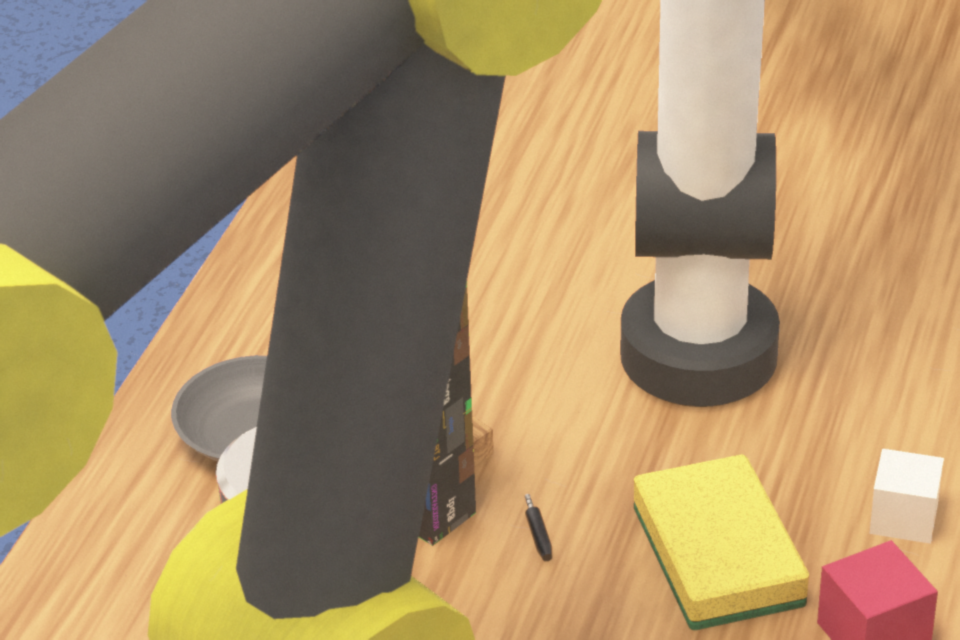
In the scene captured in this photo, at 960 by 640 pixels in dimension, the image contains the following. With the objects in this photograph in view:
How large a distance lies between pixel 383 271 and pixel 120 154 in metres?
0.158

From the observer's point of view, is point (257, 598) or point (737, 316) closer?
point (257, 598)

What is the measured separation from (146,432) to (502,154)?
1.145 feet

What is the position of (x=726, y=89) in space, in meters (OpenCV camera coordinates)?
(0.131, -0.122, 1.278)

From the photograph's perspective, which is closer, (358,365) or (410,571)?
(358,365)

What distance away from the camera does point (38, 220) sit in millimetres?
819

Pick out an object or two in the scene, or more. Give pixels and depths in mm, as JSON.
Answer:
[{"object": "cube", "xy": [876, 597], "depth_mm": 1227}, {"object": "plug", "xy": [538, 530], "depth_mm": 1322}]

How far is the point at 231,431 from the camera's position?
55.17 inches

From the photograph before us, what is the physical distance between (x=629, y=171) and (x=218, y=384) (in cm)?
34.1

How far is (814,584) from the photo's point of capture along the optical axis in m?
1.296

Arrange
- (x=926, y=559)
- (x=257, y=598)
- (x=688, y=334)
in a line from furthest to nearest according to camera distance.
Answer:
1. (x=688, y=334)
2. (x=926, y=559)
3. (x=257, y=598)

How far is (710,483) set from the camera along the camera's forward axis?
1324 millimetres

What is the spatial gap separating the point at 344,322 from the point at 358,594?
0.132 m

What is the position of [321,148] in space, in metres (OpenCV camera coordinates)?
(-0.062, -0.068, 0.949)

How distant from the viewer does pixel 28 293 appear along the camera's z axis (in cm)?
78.9

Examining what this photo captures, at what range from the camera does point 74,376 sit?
0.822 m

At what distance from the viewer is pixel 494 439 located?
4.579 ft

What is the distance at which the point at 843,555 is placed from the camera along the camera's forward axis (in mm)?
1313
